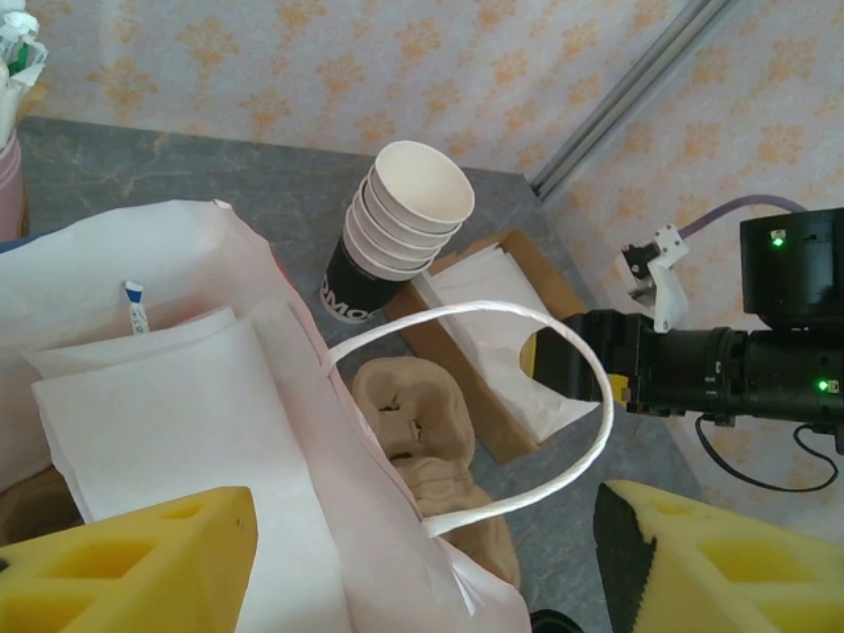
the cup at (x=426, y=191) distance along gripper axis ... 14.9 inches
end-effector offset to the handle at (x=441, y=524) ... right: 0.2 inches, down: 2.3 inches and forward: 2.0 inches
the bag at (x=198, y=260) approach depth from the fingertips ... 4.9 inches
